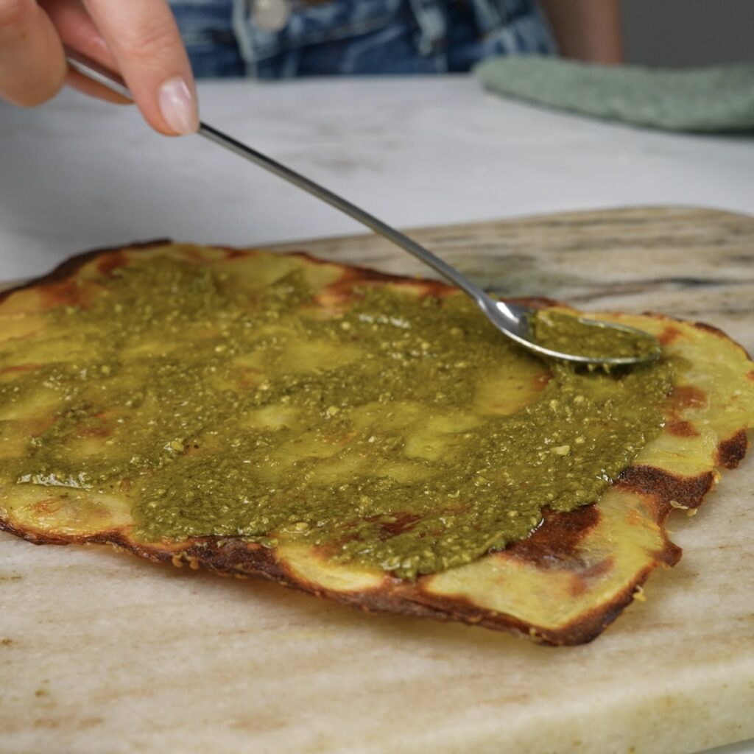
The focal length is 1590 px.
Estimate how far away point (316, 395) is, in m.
0.363
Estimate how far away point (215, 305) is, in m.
0.412
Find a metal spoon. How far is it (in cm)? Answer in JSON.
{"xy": [491, 306], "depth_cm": 39.4}
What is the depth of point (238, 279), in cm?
43.1
